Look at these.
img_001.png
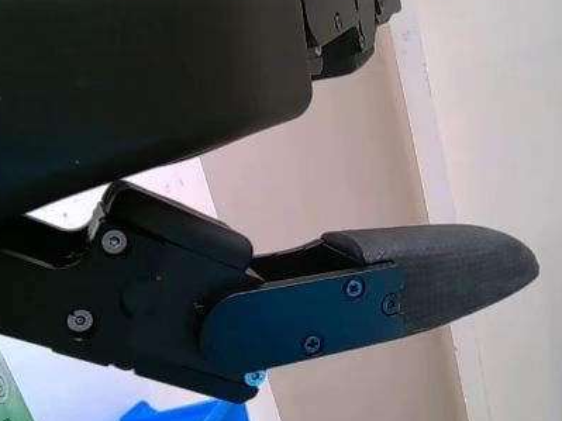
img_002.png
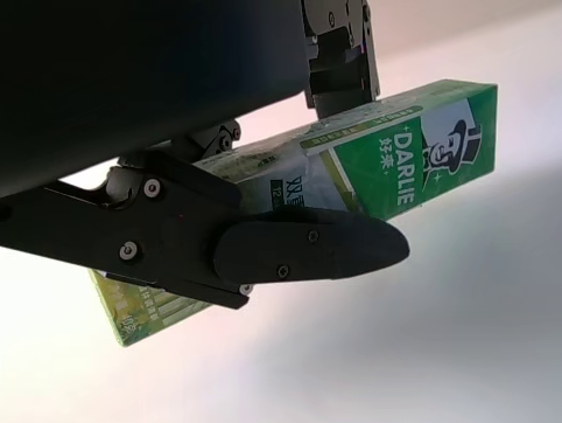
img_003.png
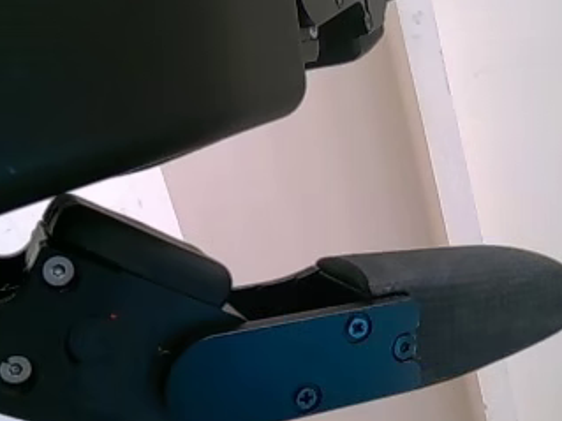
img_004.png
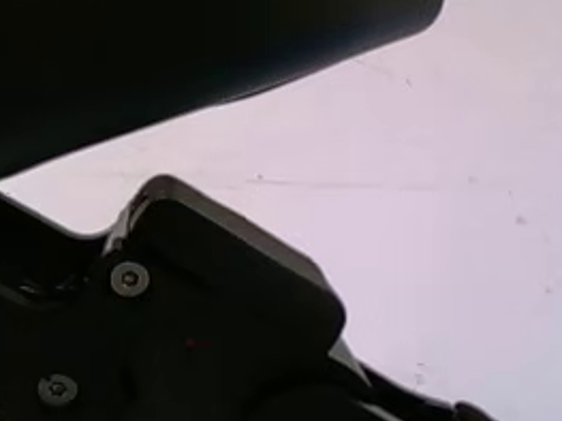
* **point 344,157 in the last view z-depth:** 337 mm
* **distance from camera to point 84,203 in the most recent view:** 326 mm
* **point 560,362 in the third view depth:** 725 mm
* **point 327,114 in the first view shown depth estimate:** 593 mm
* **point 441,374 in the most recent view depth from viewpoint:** 265 mm
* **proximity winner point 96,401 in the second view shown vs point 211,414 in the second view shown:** Point 211,414 in the second view shown
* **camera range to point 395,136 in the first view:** 595 mm
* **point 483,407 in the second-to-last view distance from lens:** 712 mm
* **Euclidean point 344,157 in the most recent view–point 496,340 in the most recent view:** 102 mm
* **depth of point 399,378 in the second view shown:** 157 mm
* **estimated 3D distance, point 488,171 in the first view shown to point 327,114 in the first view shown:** 222 mm
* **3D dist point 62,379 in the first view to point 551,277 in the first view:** 624 mm
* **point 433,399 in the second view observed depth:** 148 mm
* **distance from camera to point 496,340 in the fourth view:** 272 mm
